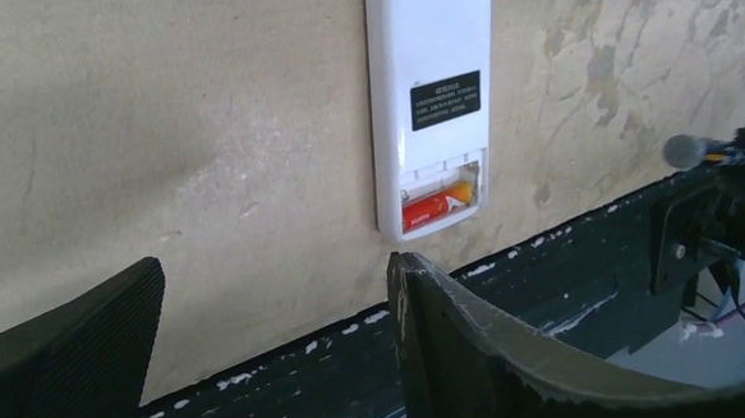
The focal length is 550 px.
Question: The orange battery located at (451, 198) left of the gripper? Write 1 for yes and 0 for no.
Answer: 0

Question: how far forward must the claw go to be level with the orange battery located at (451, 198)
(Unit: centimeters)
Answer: 6.9 cm.

